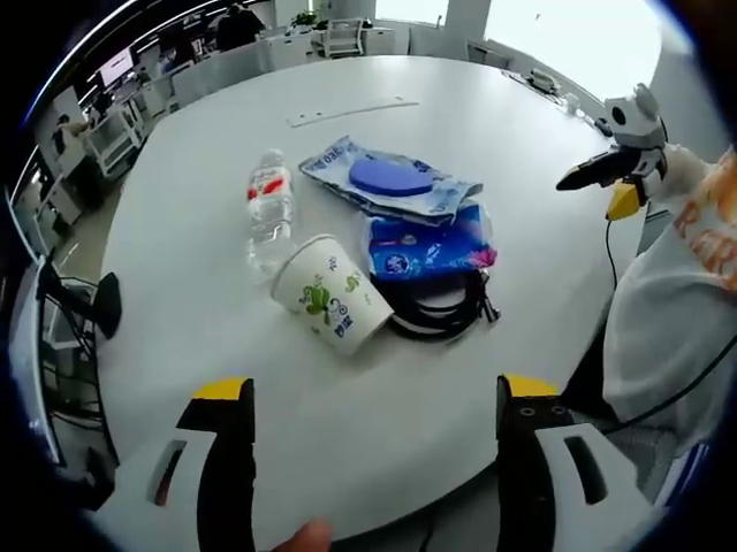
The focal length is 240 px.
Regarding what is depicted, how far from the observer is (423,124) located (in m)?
0.401

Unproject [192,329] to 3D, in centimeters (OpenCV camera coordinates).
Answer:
(-19.4, 6.0, 20.0)

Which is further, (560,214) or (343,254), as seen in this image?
(560,214)

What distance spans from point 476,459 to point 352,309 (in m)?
0.181

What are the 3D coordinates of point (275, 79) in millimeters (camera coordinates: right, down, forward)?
(-330, -639, 563)

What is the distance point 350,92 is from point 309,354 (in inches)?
22.98

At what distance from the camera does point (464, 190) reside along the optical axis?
23.0 cm

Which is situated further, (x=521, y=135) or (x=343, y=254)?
(x=521, y=135)

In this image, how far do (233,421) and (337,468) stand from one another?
0.475 feet

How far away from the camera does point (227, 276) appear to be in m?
0.232

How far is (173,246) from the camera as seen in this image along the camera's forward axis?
24.6 centimetres

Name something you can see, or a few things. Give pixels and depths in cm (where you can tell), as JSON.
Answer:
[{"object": "crinkled blue plastic packet", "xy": [426, 244], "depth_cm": 22.8}, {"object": "round white table", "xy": [173, 265], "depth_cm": 23.3}, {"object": "coiled black cable", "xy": [441, 313]}, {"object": "red label", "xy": [273, 186], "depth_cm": 22.3}, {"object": "round blue lid", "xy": [392, 183], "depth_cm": 26.2}]

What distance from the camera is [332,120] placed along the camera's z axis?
39.4 cm

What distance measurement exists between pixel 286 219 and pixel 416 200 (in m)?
0.129

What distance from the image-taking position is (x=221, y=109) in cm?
45.9

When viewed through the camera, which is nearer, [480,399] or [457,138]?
[480,399]

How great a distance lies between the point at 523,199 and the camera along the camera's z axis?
0.321 m

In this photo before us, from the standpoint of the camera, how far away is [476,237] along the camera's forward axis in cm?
23.4
